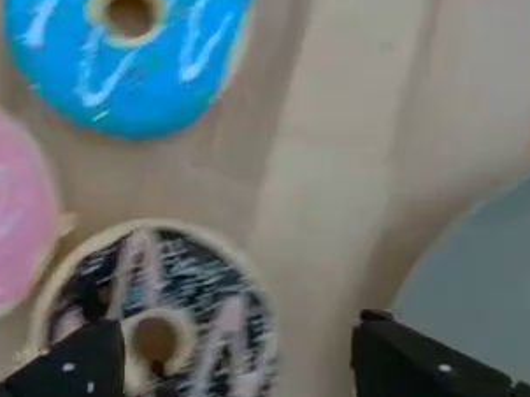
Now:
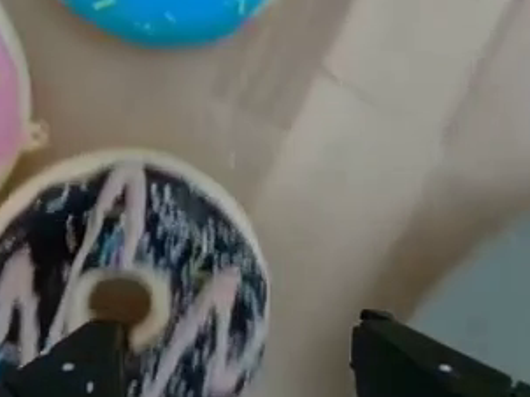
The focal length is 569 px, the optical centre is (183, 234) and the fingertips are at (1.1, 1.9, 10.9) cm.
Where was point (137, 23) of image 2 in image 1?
[127, 124]
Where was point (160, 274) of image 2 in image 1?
[180, 312]
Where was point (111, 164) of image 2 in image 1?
[128, 231]
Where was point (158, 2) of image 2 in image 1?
[139, 107]
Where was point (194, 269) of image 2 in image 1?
[207, 303]
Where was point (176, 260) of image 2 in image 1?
[191, 298]
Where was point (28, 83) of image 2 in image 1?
[57, 185]
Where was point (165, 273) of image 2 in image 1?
[184, 310]
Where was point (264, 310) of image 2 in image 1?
[272, 327]
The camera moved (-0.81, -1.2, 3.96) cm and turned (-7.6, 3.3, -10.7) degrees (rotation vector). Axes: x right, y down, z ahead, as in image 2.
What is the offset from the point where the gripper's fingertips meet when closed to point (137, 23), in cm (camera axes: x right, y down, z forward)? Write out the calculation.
Same point in image 1: (127, 124)
Lens distortion: small
Without the rotation = (127, 124) rotated by (7.6, -3.3, 10.7) degrees = (121, 30)
Shift in x = 121 - 137 = -16 px
Pixels from centre = 121 - 183 = -62 px
Depth = (focal length * move right - pixels from centre * move ahead) / shift = (569 * (-0.81) - (-62) * 3.96) / (-16) = (-460.89 - (-245.52)) / (-16) = -215.37 / (-16) = 13.5 cm
Right of the camera = (x - centre x) * depth / focal length = (137 - 183) * 13.5 / 569 = -1.1 cm
Down from the camera = (y - centre y) * depth / focal length = (23 - 234) * 13.5 / 569 = -5.0 cm
Offset = (right, down, depth) - fingertips = (-1.1, -5.0, 13.5) - (1.1, 1.9, 10.9) = (-2.2, -6.9, 2.6) cm
Between the fingers? no
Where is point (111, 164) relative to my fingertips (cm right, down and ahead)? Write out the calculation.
Same point in image 1: (128, 231)
Lens distortion: small
Without the rotation = (128, 231) rotated by (7.6, -3.3, 10.7) degrees = (103, 142)
Shift in y = 142 - 164 = -22 px
Pixels from centre = 142 - 234 = -92 px
Depth = (focal length * move down - pixels from centre * move ahead) / shift = (569 * (-1.2) - (-92) * 3.96) / (-22) = (-682.8 - (-364.32)) / (-22) = -318.48 / (-22) = 14.5 cm
Right of the camera = (x - centre x) * depth / focal length = (111 - 183) * 14.5 / 569 = -1.8 cm
Down from the camera = (y - centre y) * depth / focal length = (164 - 234) * 14.5 / 569 = -1.8 cm
Offset = (right, down, depth) - fingertips = (-1.8, -1.8, 14.5) - (1.1, 1.9, 10.9) = (-2.9, -3.7, 3.6) cm
Between the fingers? no
